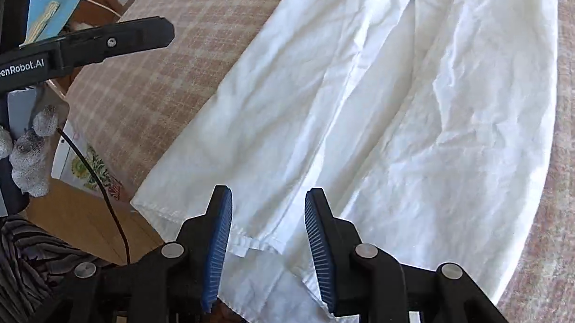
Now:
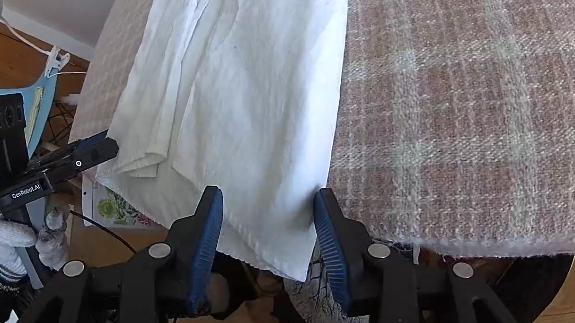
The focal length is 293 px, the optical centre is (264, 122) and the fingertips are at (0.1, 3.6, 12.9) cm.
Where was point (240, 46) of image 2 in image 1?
[434, 181]
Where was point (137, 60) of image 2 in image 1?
[238, 77]
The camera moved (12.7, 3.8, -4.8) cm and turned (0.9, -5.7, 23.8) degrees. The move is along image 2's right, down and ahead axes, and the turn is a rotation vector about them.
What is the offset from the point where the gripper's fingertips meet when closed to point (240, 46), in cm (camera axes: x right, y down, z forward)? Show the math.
Match in image 1: (434, 181)
Lens distortion: too large to triangulate
Estimated depth ≈ 17.7 cm
Right of the camera = (x − centre x) × depth / focal length = (240 − 264) × 17.7 / 293 = -1.4 cm
Down from the camera = (y − centre y) × depth / focal length = (46 − 122) × 17.7 / 293 = -4.6 cm
From the fingertips = (right, down, depth) − fingertips = (-1.4, -4.6, 17.7) − (0.1, 3.6, 12.9) = (-1.5, -8.2, 4.8) cm
Between the fingers? no
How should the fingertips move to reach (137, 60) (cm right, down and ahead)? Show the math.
Match in image 1: (238, 77)
Lens distortion: too large to triangulate
Estimated depth ≈ 29.3 cm
Right of the camera ≈ -13.8 cm
Down from the camera ≈ -6.7 cm
From the fingertips = (right, down, depth) − fingertips = (-13.8, -6.7, 29.3) − (0.1, 3.6, 12.9) = (-13.9, -10.3, 16.4) cm
Between the fingers? no
